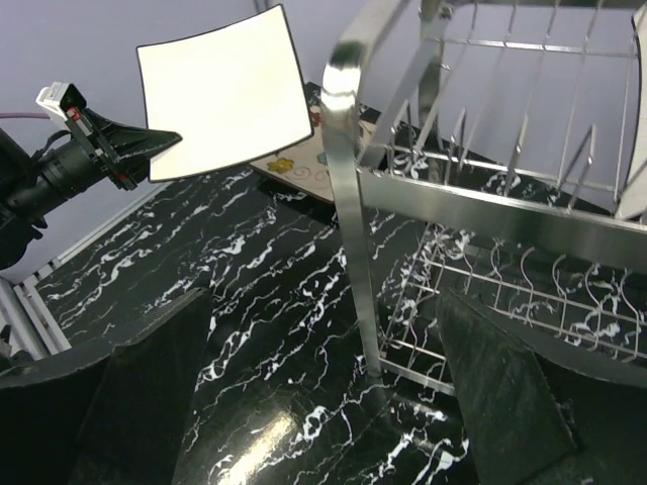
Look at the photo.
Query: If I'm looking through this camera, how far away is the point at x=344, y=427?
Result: 19.1 in.
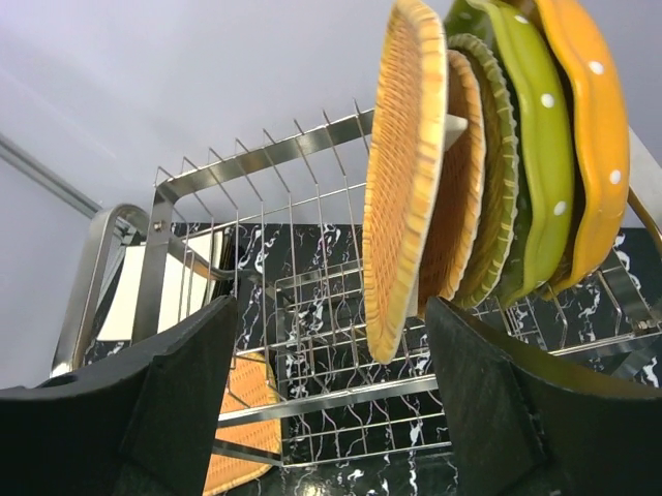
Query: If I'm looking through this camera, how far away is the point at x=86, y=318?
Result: 11.7 in.
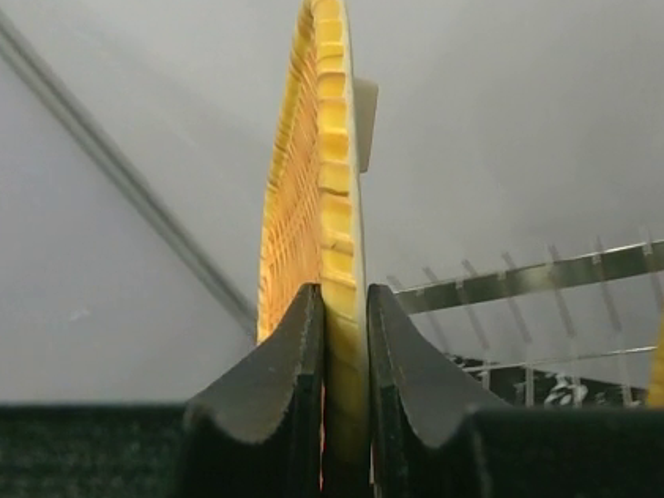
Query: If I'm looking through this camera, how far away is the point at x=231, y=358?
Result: 44.3 in.
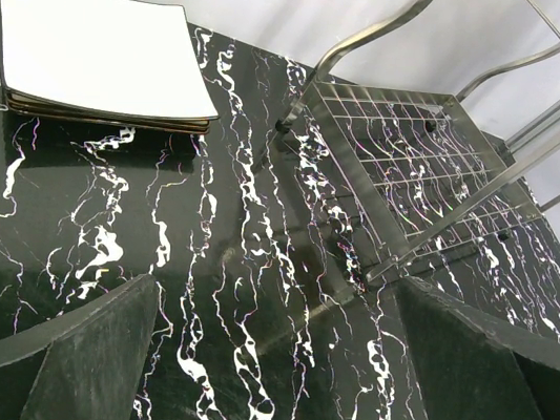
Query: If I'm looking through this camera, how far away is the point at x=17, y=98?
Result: 15.6 in.
